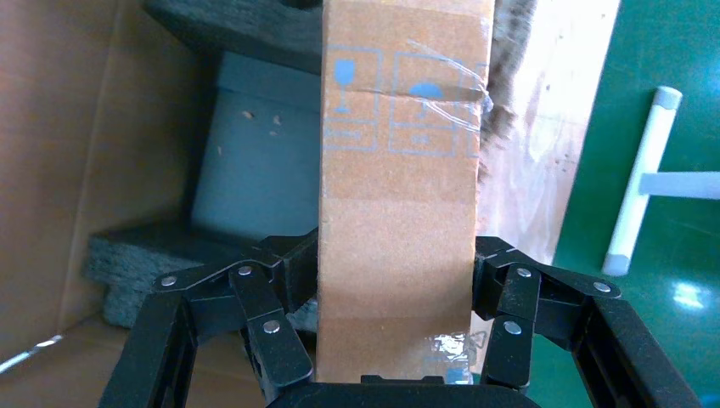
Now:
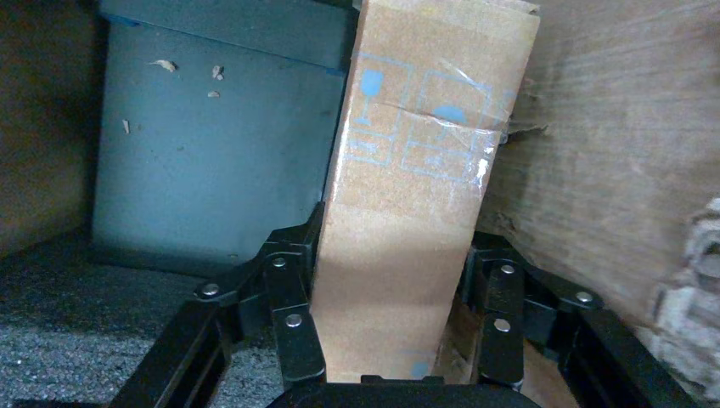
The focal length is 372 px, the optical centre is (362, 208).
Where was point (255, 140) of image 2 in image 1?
[297, 162]
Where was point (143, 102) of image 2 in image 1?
[232, 136]
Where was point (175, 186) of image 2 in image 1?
[245, 190]
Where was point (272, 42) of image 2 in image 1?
[311, 102]
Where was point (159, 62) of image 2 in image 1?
[243, 113]
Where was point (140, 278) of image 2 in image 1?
[218, 246]
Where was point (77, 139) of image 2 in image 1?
[189, 158]
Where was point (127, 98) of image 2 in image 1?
[223, 134]
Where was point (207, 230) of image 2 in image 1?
[262, 220]
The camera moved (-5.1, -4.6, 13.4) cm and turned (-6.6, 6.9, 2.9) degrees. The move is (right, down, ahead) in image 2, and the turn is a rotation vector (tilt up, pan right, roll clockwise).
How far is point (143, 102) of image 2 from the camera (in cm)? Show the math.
Match in image 1: (232, 136)
Lens distortion: small
With the camera's turn undone = (232, 136) rotated by (6.6, -6.9, -2.9) degrees = (169, 94)
Parallax in x = 169 - 143 = 26 px
Pixels from centre = 169 - 362 = -193 px
Depth = (focal length · move right - pixels from centre · move ahead) / parallax = (372 · (-5.1) - (-193) · 13.4) / 26 = (-1897.2 - (-2586.2)) / 26 = 689 / 26 = 26.5 cm
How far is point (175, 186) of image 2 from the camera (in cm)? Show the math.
Match in image 1: (245, 190)
Lens distortion: small
With the camera's turn undone = (245, 190) rotated by (6.6, -6.9, -2.9) degrees = (190, 152)
Parallax in y = 152 - 186 = -34 px
Pixels from centre = 152 - 208 = -56 px
Depth = (focal length · move down - pixels from centre · move ahead) / parallax = (372 · (-4.6) - (-56) · 13.4) / (-34) = (-1711.2 - (-750.4)) / (-34) = -960.8 / (-34) = 28.3 cm
